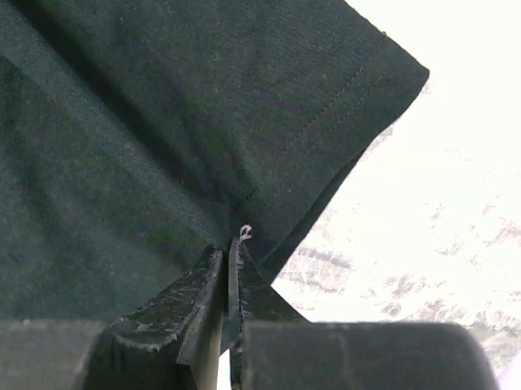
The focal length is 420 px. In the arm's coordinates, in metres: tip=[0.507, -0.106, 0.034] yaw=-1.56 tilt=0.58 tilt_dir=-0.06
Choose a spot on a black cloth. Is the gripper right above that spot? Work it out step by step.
Black cloth: pixel (111, 106)
Spot straight below the gripper: (227, 235)
Offset right in the picture ≈ -0.042 m
Offset up in the picture ≈ 0.049 m
Picture right, in the arm's axes = (cos(yaw), sin(yaw)) = (cos(-1.56), sin(-1.56)) = (0.011, -1.000)
Picture up, in the arm's axes = (-sin(yaw), cos(yaw)) = (1.000, 0.011)
Move = offset right × picture right + offset up × picture up = -0.042 × (0.011, -1.000) + 0.049 × (1.000, 0.011) = (0.049, 0.043) m
Target = tip + move = (0.507, -0.106) + (0.049, 0.043) = (0.556, -0.063) m
Length of the move = √(0.049² + 0.043²) = 0.065 m
Lined up (within 0.02 m)? 0.065 ≥ 0.02, so no
